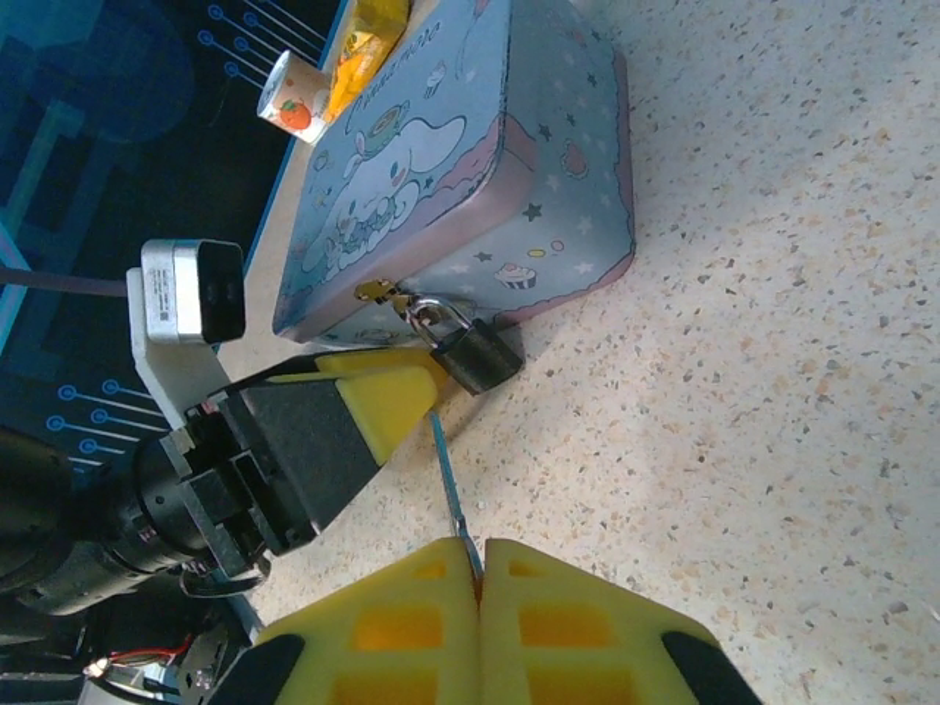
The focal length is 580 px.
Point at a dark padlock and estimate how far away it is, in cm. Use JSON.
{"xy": [475, 356], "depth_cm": 24.1}
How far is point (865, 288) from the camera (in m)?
0.153
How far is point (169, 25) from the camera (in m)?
0.695
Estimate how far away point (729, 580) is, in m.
0.156
